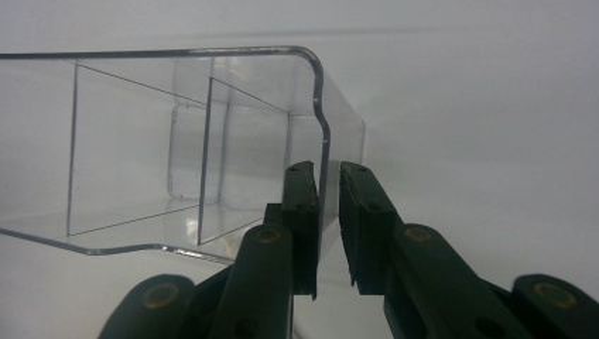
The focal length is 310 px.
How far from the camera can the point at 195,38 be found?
19.6 cm

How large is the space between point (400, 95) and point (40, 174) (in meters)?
0.279

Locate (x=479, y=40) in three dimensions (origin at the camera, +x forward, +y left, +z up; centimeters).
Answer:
(14.7, -8.7, 6.2)

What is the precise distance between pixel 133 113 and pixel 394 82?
0.174m

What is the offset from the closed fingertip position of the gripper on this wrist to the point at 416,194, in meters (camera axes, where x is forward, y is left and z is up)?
(0.046, -0.052, -0.006)

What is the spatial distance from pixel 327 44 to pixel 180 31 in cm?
10.0

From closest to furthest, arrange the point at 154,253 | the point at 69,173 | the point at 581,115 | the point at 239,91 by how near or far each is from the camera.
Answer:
1. the point at 581,115
2. the point at 239,91
3. the point at 154,253
4. the point at 69,173

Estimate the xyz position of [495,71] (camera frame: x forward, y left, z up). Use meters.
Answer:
(0.146, -0.094, 0.047)

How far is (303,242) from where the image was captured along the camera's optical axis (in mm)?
75

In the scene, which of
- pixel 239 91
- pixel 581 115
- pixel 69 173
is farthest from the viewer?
pixel 69 173

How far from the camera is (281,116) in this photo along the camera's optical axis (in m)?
0.180

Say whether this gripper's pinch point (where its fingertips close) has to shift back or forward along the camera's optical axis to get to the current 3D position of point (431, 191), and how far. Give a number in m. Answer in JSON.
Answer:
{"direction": "forward", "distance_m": 0.044}

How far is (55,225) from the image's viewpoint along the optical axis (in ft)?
0.796

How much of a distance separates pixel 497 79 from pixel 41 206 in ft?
1.078

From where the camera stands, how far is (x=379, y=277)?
7.6cm

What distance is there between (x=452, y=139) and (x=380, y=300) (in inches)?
3.66

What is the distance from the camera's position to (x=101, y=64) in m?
0.221

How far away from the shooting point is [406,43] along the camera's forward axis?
15.7cm

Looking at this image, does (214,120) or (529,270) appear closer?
(529,270)

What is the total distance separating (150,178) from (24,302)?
17.2 cm

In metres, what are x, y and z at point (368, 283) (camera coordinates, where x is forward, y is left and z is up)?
(0.077, -0.017, -0.029)

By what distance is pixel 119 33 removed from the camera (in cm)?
21.5

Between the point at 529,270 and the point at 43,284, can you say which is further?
the point at 43,284

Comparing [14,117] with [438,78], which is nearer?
[438,78]

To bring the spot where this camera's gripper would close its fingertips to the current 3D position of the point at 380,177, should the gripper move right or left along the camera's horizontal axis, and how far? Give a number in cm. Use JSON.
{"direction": "right", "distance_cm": 3.5}

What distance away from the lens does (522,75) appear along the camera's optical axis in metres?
0.143

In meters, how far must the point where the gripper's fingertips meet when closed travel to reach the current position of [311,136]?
0.067
